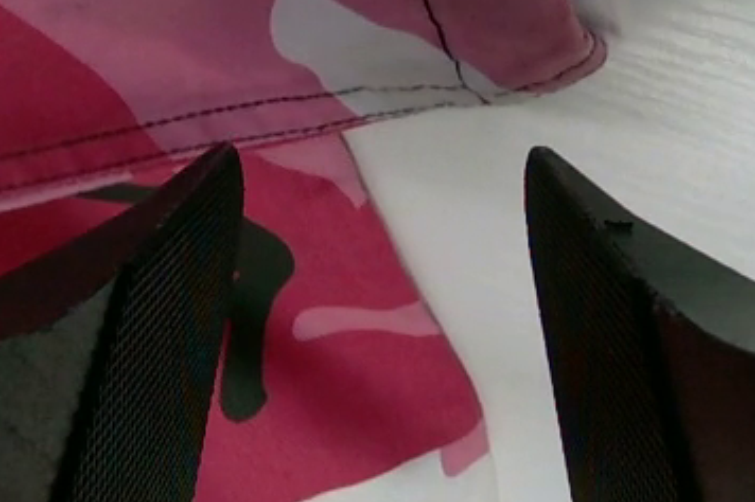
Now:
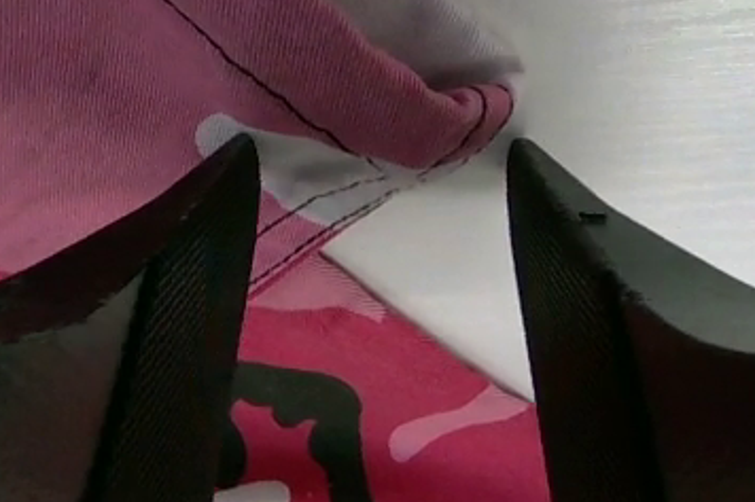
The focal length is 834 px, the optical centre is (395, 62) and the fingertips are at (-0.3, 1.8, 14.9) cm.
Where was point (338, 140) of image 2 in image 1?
[444, 38]
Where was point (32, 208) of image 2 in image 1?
out of view
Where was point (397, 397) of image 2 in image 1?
[332, 281]
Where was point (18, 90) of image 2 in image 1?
out of view
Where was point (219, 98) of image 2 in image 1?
out of view
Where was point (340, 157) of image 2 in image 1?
[428, 58]
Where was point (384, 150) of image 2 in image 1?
[484, 59]
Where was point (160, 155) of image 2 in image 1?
out of view
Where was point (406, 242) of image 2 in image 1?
[415, 136]
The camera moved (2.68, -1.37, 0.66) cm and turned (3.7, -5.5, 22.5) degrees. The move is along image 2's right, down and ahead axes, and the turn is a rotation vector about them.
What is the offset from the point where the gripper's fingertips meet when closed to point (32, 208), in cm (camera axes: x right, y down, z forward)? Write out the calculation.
Match in image 1: out of view, so can't triangulate
Depth ≈ 15.2 cm
Right of the camera = (x - centre x) × depth / focal length = (32 - 395) × 15.2 / 834 = -6.6 cm
Down from the camera = (y - centre y) × depth / focal length = (208 - 62) × 15.2 / 834 = 2.7 cm
From the fingertips = (right, down, depth) - fingertips = (-6.6, 2.7, 15.2) - (-0.3, 1.8, 14.9) = (-6.3, 0.9, 0.3) cm
Between the fingers? no
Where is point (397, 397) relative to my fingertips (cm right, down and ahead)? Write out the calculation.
Match in image 1: (332, 281)
Lens distortion: small
With the camera's turn undone = (332, 281) rotated by (-3.7, 5.5, -22.5) degrees = (511, 331)
Parallax in x = 511 - 397 = 114 px
Pixels from centre = 511 - 395 = 116 px
Depth = (focal length × move right - pixels from centre × move ahead) / parallax = (834 × 2.68 - 116 × 0.66) / 114 = (2235.12 - 76.56) / 114 = 2158.56 / 114 = 18.9 cm
Right of the camera = (x - centre x) × depth / focal length = (397 - 395) × 18.9 / 834 = 0.0 cm
Down from the camera = (y - centre y) × depth / focal length = (397 - 62) × 18.9 / 834 = 7.6 cm
From the fingertips = (right, down, depth) - fingertips = (0.0, 7.6, 18.9) - (-0.3, 1.8, 14.9) = (0.3, 5.8, 4.0) cm
Between the fingers? no
